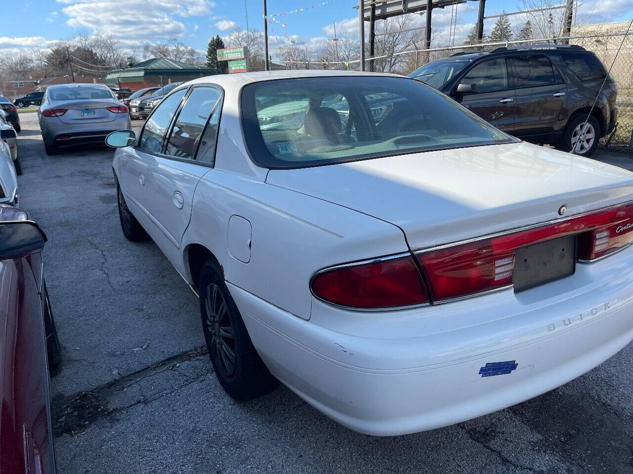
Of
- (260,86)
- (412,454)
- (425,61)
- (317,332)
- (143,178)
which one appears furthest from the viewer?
(425,61)

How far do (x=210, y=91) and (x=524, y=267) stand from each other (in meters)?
2.03

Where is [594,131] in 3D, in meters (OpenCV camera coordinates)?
(4.67, -1.77, 8.30)

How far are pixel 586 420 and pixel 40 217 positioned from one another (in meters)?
6.09

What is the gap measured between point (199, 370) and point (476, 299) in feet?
5.72

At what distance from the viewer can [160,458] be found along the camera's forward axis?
2162 millimetres

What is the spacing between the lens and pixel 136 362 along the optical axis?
9.58ft

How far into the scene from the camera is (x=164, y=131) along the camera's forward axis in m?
3.49

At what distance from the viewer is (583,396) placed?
8.20 ft

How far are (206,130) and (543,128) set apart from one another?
6.76 meters

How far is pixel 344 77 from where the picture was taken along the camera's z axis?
9.67 ft

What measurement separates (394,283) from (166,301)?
2.56 meters

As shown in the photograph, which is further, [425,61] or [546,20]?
[425,61]

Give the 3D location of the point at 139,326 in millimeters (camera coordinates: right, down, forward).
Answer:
(-1198, 607, 3344)

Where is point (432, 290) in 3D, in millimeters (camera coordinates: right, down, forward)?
(380, 174, 1616)

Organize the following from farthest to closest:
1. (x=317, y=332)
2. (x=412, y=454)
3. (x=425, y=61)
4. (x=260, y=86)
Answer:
(x=425, y=61), (x=260, y=86), (x=412, y=454), (x=317, y=332)

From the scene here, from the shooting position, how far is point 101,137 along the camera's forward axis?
10.6 meters

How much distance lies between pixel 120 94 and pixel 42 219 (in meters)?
27.9

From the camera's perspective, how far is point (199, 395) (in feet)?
8.46

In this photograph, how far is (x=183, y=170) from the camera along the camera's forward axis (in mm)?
2834

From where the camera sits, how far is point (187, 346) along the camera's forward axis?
10.1ft

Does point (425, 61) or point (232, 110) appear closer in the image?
point (232, 110)

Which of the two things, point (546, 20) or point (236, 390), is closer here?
point (236, 390)
